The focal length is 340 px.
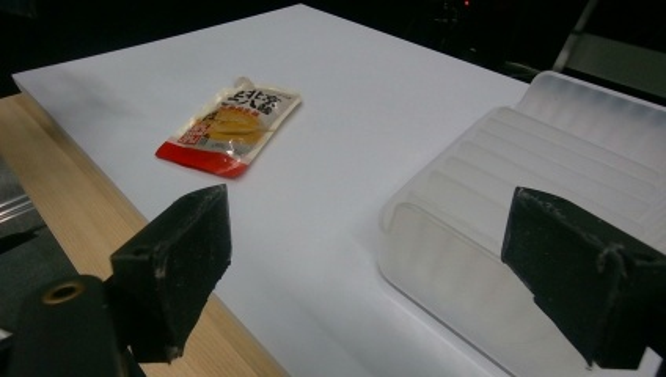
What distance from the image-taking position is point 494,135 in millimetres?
287

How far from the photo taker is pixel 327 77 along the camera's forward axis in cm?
47.1

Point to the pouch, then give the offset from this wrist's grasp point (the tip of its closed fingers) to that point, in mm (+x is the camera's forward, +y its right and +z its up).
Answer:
(230, 126), offset (232, -112, 69)

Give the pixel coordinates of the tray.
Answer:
(457, 219)

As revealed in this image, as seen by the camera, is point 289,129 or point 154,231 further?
point 289,129

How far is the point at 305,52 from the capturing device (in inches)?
20.78

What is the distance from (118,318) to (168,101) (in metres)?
0.40

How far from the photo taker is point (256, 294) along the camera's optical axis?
235 millimetres

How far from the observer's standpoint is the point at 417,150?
361 mm

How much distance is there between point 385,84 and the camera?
467 mm

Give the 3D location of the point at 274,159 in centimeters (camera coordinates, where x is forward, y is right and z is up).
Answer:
(33.9, -5.8, 2.8)

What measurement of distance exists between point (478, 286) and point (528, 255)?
3.90 inches

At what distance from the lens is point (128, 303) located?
63 millimetres

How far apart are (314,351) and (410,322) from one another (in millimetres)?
65

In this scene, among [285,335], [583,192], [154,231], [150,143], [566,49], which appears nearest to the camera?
[154,231]

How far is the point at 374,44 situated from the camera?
0.56 meters

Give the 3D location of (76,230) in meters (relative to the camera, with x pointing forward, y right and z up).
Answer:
(0.289, -0.219, -0.036)

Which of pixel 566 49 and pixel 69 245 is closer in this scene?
pixel 69 245

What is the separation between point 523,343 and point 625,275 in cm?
14.2
